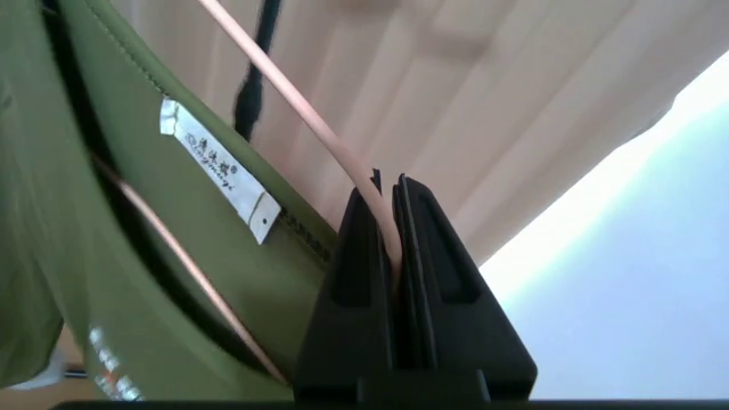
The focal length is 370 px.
What depth does the camera see the spot at pixel (x=539, y=235) at?
A. 37.6 inches
B. 72.8 inches
C. 19.4 inches
-> A.
Estimate, in the real 3D scene, the distance from the spot at pixel (x=548, y=126) to the spot at pixel (x=194, y=65).
A. 56.0 inches
B. 27.1 inches
C. 13.1 inches
D. 115.7 inches
-> B.
distance from camera to the spot at pixel (x=399, y=111)?
A. 5.9 inches
B. 13.0 inches
C. 28.4 inches
-> C.
How far are the spot at pixel (x=670, y=27) and the spot at pixel (x=432, y=59) from each other?
A. 64.7 inches
B. 15.5 inches
C. 31.6 inches
-> B.
I want to know how far the spot at pixel (x=194, y=65) is from the camera.
A. 44.5 inches
B. 160.4 inches
C. 84.5 inches
D. 23.4 inches
-> D.
From the viewpoint of this shot, is the spot at pixel (x=670, y=27) under 10 inches away?
A. No
B. Yes
-> A.
How far is the spot at pixel (x=632, y=211) from me, looking through this camera?
A. 30.8 inches
B. 20.4 inches
C. 46.6 inches
-> A.
